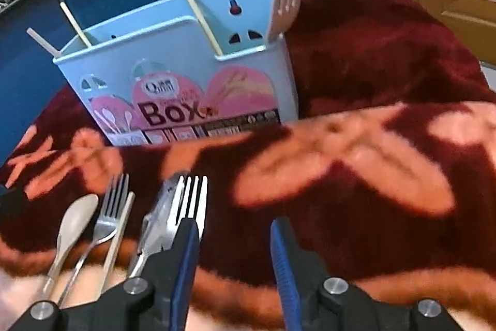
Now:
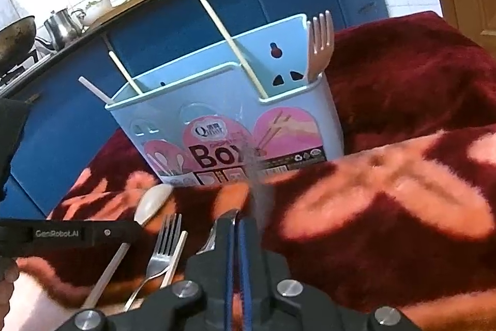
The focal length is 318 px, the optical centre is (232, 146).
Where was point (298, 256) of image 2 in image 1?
[250, 223]
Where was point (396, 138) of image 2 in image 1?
[353, 105]
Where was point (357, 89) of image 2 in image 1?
[315, 55]
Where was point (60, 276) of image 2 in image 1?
[7, 241]
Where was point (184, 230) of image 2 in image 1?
[131, 191]
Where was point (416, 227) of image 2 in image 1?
[373, 198]
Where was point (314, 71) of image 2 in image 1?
[275, 31]
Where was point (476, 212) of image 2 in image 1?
[435, 188]
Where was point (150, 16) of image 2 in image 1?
out of view
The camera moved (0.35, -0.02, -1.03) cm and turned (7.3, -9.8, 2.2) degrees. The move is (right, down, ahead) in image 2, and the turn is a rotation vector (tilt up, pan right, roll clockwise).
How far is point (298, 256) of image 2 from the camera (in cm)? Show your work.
Same point in image 1: (250, 223)
Lens distortion: too large to triangulate
Estimated depth ≈ 18.2 cm
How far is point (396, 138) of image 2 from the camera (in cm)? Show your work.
Same point in image 1: (353, 105)
Lens distortion: too large to triangulate
Estimated depth ≈ 25.2 cm
